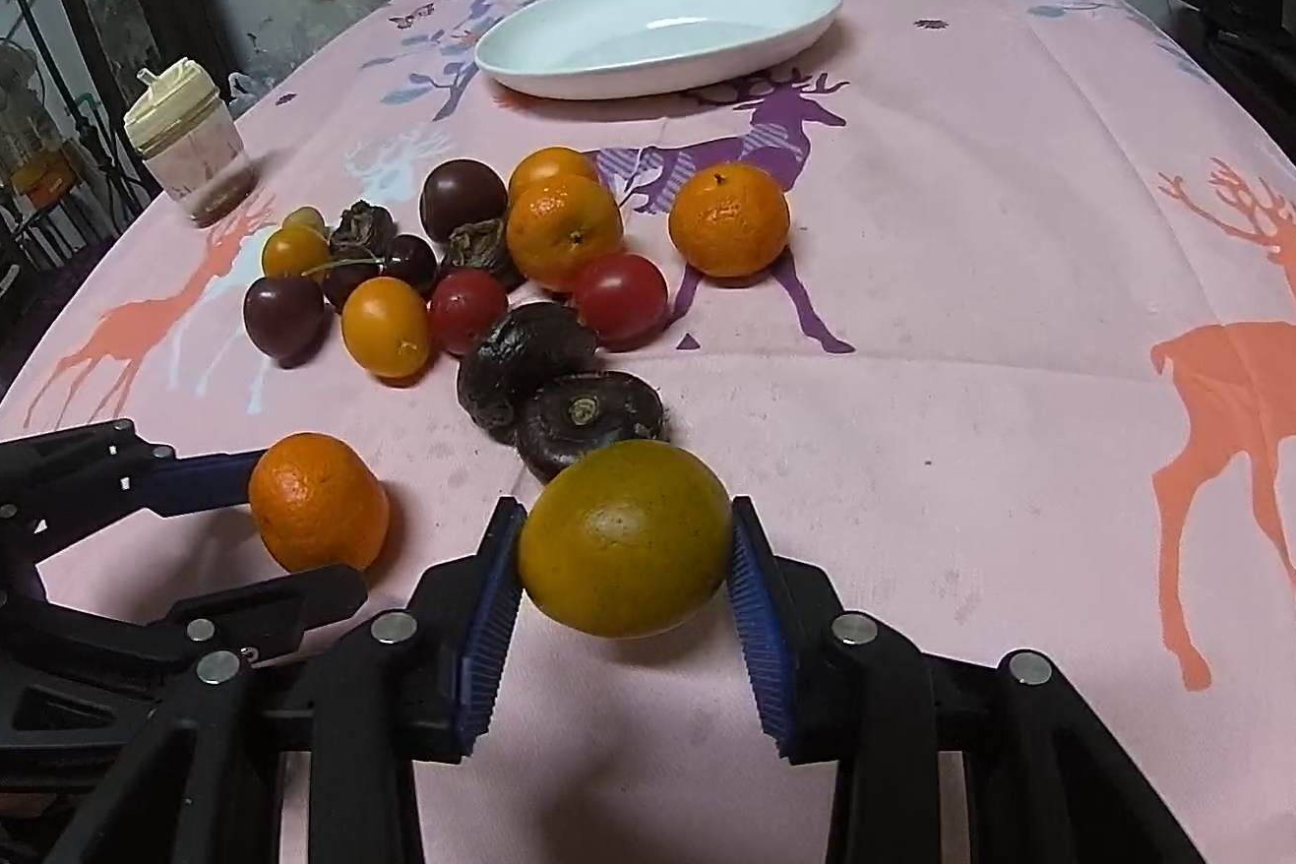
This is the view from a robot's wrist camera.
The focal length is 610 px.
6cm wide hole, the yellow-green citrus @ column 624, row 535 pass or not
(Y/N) Y.
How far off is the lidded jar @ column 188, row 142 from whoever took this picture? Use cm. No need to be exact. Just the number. 34
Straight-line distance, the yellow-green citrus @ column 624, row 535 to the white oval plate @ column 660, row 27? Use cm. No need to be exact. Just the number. 42
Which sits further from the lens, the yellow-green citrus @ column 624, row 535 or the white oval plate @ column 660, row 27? white oval plate
